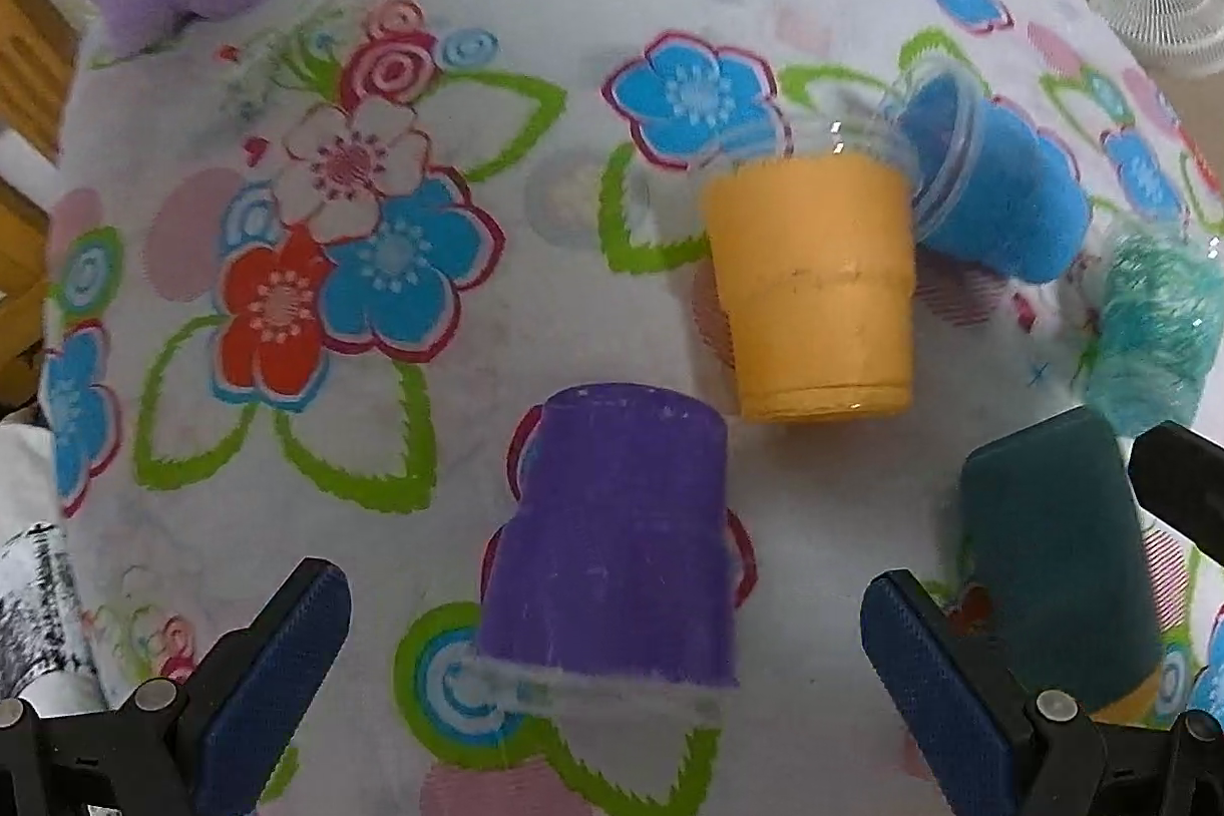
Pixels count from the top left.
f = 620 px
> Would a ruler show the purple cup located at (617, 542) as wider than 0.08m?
No.
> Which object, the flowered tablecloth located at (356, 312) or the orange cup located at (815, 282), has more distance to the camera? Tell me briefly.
That's the flowered tablecloth.
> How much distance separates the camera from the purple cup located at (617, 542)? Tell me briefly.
Roughly 0.138m from the viewpoint.
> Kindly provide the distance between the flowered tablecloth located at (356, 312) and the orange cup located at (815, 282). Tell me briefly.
roughly 0.156m
